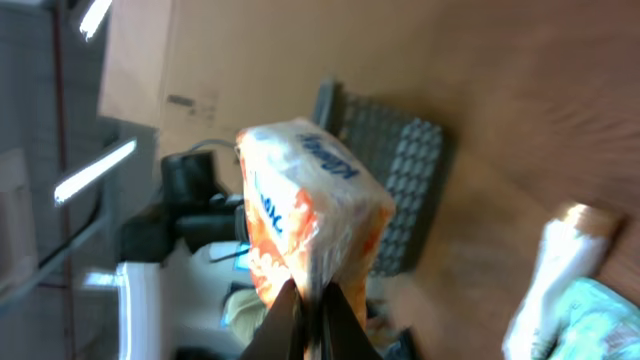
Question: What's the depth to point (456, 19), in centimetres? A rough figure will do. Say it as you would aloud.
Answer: seventy-four centimetres

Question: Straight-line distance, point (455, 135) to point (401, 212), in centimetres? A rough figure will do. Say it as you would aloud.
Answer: nineteen centimetres

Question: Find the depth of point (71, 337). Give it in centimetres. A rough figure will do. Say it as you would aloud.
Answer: three hundred fifty-five centimetres

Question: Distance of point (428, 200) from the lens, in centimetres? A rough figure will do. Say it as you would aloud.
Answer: sixty-six centimetres

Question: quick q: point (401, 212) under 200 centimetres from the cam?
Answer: yes

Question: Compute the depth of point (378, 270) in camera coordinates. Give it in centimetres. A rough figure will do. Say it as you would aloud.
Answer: sixty-nine centimetres

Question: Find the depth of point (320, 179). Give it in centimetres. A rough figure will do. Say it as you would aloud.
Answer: nine centimetres

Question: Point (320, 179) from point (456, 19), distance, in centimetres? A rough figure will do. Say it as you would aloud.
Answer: eighty-one centimetres

